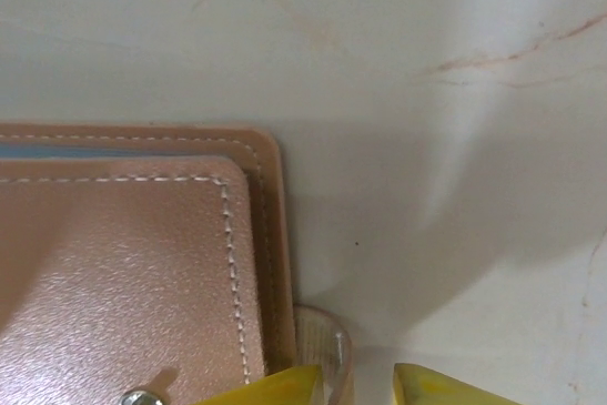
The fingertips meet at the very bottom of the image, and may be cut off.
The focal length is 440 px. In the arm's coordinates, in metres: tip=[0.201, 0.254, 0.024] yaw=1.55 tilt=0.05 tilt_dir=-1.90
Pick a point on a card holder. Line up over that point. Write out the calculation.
Card holder: pixel (122, 286)
Going straight down, the gripper lands at: (361, 354)
Offset right in the picture ≈ -0.042 m
Offset up in the picture ≈ 0.029 m
Picture right, in the arm's axes = (cos(yaw), sin(yaw)) = (cos(1.55), sin(1.55)) = (0.021, 1.000)
Picture up, in the arm's axes = (-sin(yaw), cos(yaw)) = (-1.000, 0.021)
Move = offset right × picture right + offset up × picture up = -0.042 × (0.021, 1.000) + 0.029 × (-1.000, 0.021) = (-0.030, -0.041) m
Goal = tip + move = (0.201, 0.254) + (-0.030, -0.041) = (0.171, 0.213) m
Length of the move = √((-0.030)² + (-0.041)²) = 0.051 m
Already lined up (within 0.02 m)? 0.051 ≥ 0.02, so no
